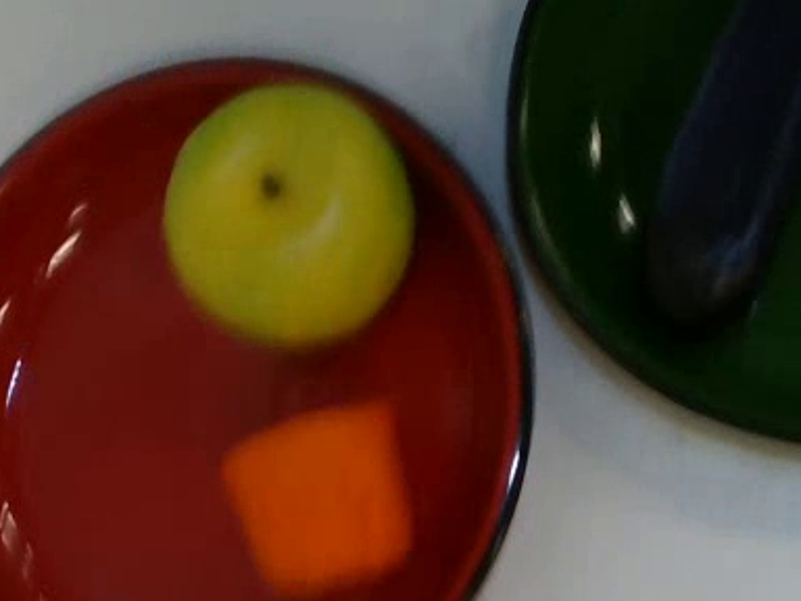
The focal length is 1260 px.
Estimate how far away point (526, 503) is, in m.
0.427
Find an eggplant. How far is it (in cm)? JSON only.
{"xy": [758, 124], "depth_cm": 38.4}
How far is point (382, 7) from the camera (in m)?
0.478
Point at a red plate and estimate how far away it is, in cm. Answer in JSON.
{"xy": [28, 483], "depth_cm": 48.9}
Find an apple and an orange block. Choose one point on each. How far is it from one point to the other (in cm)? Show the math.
Apple: pixel (286, 213), depth: about 40.2 cm
Orange block: pixel (320, 499), depth: about 39.5 cm
Gap in the image plane: about 9.2 cm
Depth gap = 40.2 - 39.5 = 0.7 cm
Straight-line distance = sqrt(gap in the image plane^2 + depth gap^2) = sqrt(9.2^2 + 0.7^2) = 9.2 cm
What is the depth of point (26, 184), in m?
0.477
